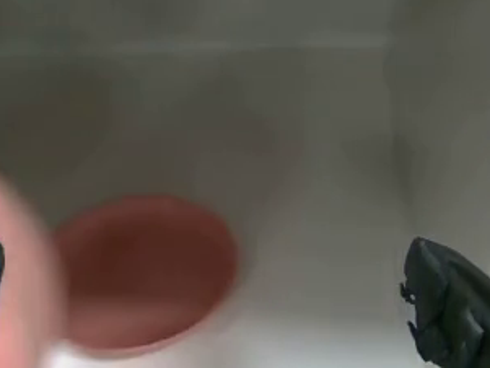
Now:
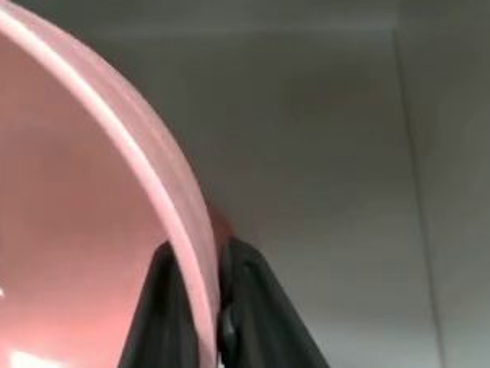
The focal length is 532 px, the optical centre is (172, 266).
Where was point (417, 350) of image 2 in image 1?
[400, 346]
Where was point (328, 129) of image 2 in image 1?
[320, 139]
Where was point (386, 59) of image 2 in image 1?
[377, 74]
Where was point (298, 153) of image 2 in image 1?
[292, 162]
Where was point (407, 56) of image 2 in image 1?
[396, 71]
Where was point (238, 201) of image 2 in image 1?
[234, 206]
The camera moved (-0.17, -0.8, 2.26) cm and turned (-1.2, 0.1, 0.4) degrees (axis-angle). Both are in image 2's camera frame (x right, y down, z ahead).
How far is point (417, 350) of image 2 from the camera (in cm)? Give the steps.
Same point in image 1: (400, 346)
Lens distortion: small
Corrected for the turn = (400, 346) rotated by (1.2, -0.1, -0.4) degrees = (399, 333)
Shift in x = 399 - 417 = -18 px
Pixels from centre = 399 - 172 = 227 px
Depth = (focal length × move right - pixels from centre × move ahead) / shift = (532 × (-0.17) - 227 × 2.26) / (-18) = (-90.44 - 513.02) / (-18) = -603.46 / (-18) = 33.5 cm
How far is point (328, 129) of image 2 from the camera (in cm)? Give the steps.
Same point in image 1: (320, 139)
Lens distortion: small
Corrected for the turn = (320, 139) rotated by (1.2, -0.1, -0.4) degrees = (319, 126)
Shift in x = 319 - 328 = -9 px, too small to triangulate
Depth ≈ 46.6 cm
